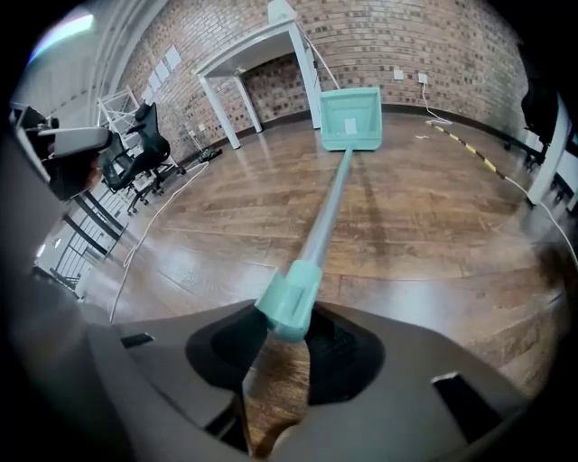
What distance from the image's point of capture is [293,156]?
1.784 ft

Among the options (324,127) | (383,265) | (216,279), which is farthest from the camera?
(324,127)

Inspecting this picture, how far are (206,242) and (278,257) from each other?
224 mm

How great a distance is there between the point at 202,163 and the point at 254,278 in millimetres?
1446

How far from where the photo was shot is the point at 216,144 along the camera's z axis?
5.198 feet

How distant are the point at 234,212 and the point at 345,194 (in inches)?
12.11

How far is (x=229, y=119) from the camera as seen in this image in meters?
1.291

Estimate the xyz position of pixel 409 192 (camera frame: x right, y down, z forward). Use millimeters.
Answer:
(285, -88, 251)

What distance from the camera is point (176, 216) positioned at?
20.74 inches

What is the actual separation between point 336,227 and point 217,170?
84.0cm

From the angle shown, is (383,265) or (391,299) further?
(383,265)

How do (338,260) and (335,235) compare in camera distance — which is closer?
(338,260)

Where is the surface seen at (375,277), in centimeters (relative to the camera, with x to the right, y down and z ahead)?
(12.7, 6.9, 17.3)

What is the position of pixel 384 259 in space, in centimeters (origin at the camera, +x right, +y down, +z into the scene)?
(15.0, 4.6, 18.5)

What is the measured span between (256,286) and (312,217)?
0.177 meters

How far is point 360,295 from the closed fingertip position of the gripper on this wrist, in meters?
0.127

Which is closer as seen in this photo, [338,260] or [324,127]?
[338,260]

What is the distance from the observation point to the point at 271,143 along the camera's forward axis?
2.629 feet

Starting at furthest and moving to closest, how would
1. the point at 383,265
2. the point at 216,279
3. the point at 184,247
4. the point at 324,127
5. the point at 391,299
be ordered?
the point at 324,127
the point at 184,247
the point at 216,279
the point at 383,265
the point at 391,299

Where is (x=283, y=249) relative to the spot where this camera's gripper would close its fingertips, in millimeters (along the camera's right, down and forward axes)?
(-3, -16, 148)

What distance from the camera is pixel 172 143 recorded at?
164.0 cm

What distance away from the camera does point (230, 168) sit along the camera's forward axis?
698 mm

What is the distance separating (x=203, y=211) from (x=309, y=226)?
0.408 metres

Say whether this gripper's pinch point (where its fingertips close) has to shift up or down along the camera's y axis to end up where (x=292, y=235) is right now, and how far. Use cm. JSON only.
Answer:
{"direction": "up", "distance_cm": 4.3}

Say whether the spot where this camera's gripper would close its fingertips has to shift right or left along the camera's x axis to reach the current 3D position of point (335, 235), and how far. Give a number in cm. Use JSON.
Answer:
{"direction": "right", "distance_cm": 9.3}

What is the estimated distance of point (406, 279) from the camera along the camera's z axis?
6.09 inches

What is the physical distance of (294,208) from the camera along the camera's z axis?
318 millimetres
